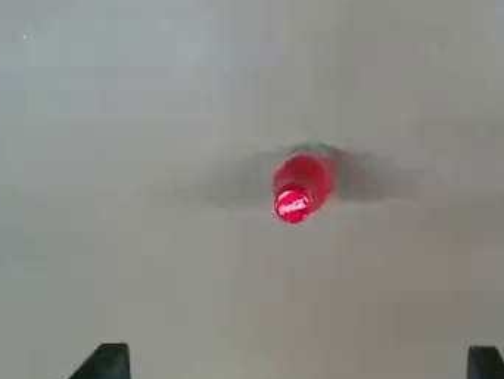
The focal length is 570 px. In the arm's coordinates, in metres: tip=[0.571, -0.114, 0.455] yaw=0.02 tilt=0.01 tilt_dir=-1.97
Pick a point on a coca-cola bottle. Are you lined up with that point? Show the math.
Coca-cola bottle: pixel (298, 188)
Where the gripper would land: (334, 158)
Error right in the image ≈ -0.024 m
Error up in the image ≈ -0.004 m
Image right, in the arm's axes = (cos(yaw), sin(yaw)) = (cos(0.02), sin(0.02)) = (1.000, 0.020)
Image up, in the arm's axes = (-sin(yaw), cos(yaw)) = (-0.020, 1.000)
Move = error right × image right + error up × image up = -0.024 × (1.000, 0.020) + (-0.004) × (-0.020, 1.000) = (-0.024, -0.004) m
Target = tip + move = (0.571, -0.114) + (-0.024, -0.004) = (0.547, -0.118) m
Length of the move = √((-0.024)² + (-0.004)²) = 0.024 m
Lined up (within 0.02 m)? 0.024 ≥ 0.02, so no
